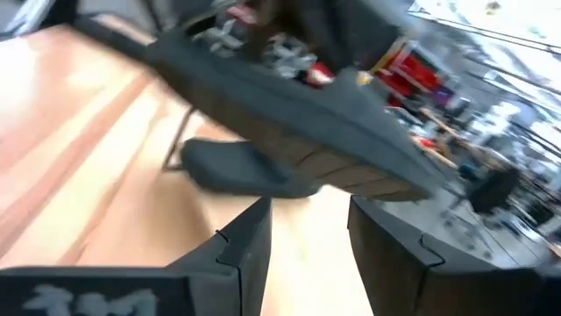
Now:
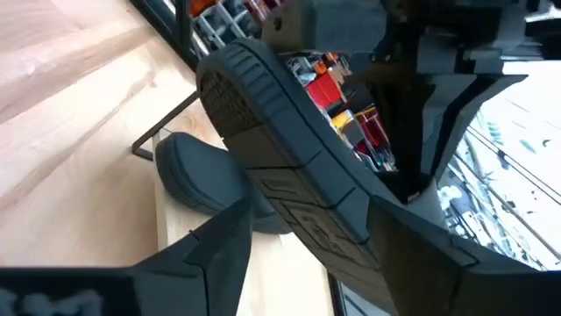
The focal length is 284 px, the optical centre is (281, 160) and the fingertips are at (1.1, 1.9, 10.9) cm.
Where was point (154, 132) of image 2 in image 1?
[173, 147]
